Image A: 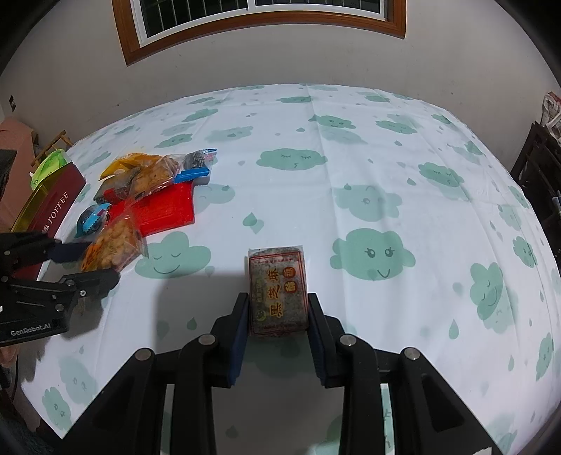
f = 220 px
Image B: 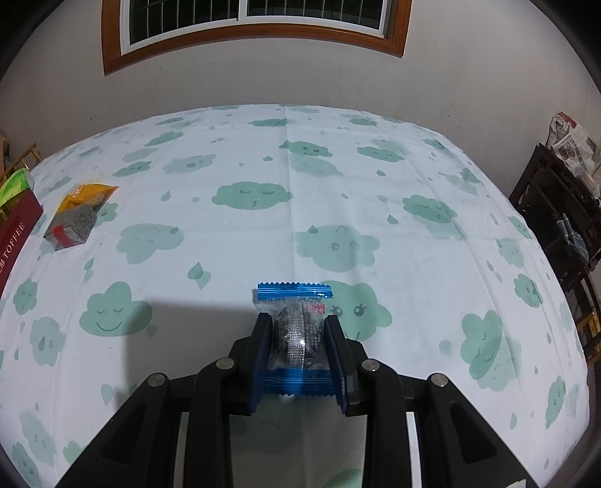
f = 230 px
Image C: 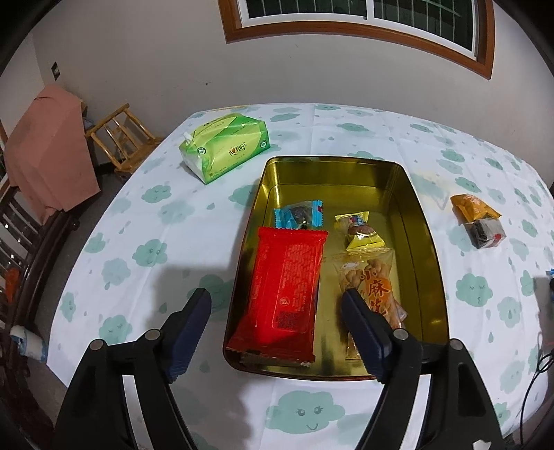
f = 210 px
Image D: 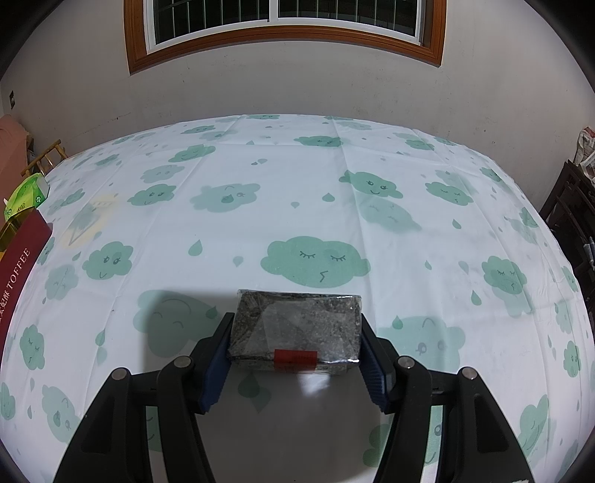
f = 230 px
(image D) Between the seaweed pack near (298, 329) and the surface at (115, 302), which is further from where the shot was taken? surface at (115, 302)
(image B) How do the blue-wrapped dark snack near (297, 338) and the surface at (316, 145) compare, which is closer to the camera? blue-wrapped dark snack near (297, 338)
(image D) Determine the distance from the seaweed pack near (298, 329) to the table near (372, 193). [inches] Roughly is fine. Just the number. 6
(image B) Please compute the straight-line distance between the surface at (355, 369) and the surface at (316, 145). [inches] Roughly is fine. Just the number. 11
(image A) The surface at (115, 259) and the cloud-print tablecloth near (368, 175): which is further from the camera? cloud-print tablecloth near (368, 175)
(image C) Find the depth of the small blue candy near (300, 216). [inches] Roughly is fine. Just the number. 9
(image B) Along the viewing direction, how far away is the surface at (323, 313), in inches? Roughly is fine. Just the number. 4
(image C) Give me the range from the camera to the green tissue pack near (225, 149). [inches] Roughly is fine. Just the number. 12
